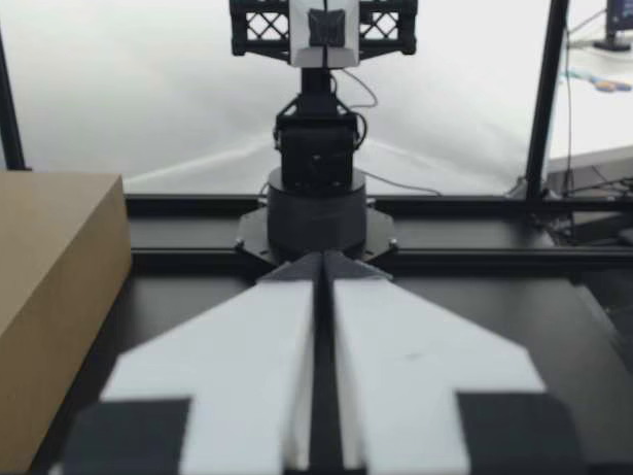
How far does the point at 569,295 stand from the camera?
733 millimetres

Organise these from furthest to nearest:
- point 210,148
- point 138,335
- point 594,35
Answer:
point 594,35, point 210,148, point 138,335

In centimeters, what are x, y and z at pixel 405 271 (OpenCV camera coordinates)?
(10.5, 4.1, 78.2)

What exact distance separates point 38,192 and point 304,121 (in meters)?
0.286

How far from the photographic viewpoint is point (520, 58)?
90.2cm

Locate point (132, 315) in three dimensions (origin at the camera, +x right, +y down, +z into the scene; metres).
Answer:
(-0.196, 0.083, 0.704)

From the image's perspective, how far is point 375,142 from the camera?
3.477 ft

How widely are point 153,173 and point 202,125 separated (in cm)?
10.7

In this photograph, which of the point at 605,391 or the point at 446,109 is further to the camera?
the point at 446,109

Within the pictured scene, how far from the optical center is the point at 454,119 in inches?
38.81

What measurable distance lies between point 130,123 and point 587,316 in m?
0.673

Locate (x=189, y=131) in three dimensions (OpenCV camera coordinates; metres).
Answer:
(-0.193, -0.162, 1.005)

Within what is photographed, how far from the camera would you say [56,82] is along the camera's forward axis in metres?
0.906

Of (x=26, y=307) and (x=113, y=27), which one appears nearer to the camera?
(x=26, y=307)

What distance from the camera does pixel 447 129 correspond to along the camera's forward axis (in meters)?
1.000

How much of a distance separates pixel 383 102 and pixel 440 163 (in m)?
0.130

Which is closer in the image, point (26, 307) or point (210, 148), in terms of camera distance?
point (26, 307)

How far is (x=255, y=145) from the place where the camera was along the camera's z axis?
1055 mm

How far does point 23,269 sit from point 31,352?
7.2 cm

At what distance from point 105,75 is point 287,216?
0.369 m

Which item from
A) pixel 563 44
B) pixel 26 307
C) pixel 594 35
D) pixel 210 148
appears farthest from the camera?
pixel 594 35

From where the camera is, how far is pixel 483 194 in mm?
978

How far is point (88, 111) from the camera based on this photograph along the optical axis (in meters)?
0.938
